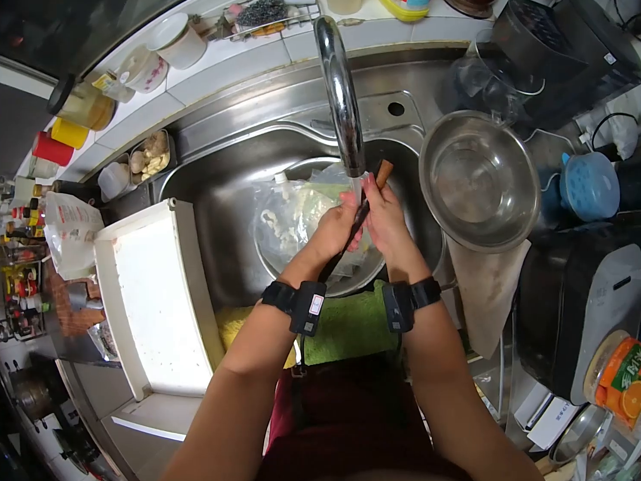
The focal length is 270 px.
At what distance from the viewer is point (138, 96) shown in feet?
1.349

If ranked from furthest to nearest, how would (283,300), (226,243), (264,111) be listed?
(226,243) > (264,111) > (283,300)

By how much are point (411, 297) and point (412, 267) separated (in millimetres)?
43

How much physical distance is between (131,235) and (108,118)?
294 millimetres

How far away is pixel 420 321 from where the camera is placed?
336 mm

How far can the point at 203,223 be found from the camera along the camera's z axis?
69.9 cm

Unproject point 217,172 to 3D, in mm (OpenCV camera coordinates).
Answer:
(-281, -185, 669)

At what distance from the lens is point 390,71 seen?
566mm

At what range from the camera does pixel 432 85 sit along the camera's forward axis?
1.737 ft

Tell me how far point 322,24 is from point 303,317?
31.9 centimetres

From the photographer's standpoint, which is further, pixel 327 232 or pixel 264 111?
pixel 264 111

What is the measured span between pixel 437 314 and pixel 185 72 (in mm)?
610

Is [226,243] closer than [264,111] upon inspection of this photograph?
No

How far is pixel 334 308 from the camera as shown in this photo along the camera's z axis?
19.06 inches

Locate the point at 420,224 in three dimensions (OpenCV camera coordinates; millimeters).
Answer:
(236, -38, 593)

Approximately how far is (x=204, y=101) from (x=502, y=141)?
2.003 ft

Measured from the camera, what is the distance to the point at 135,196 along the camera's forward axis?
1.829 feet

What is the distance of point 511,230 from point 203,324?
1.952 ft

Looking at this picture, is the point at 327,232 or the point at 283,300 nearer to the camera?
the point at 283,300

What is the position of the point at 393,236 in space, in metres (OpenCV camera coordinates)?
(0.106, -0.006, 0.377)

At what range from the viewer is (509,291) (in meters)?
0.425

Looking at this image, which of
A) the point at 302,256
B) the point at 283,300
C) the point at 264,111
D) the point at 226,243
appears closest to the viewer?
the point at 283,300

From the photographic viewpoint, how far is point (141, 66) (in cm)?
32.7
